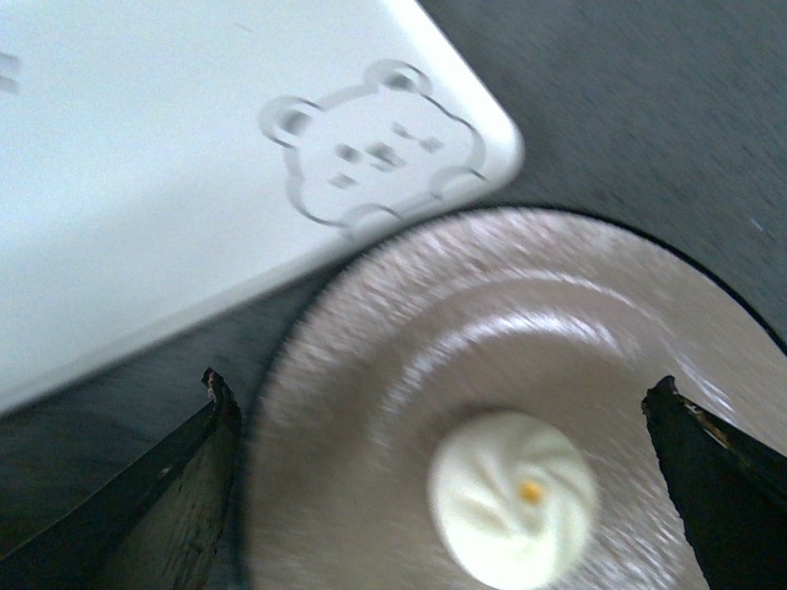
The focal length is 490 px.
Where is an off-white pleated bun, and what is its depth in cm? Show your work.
Position in the image: (514, 498)
Endpoints: (444, 542), (581, 459)
Size in pixels = √((581 - 444)² + (542 - 459)²) = 160 px
Physical size ≈ 6.1 cm
Depth = focal length · physical size / size in pixels = 490 · 6.1 / 160 = 18.7 cm
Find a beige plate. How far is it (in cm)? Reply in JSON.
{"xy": [394, 358], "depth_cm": 19.5}
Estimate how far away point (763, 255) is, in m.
0.254
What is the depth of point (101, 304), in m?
0.222
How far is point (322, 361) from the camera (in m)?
0.179
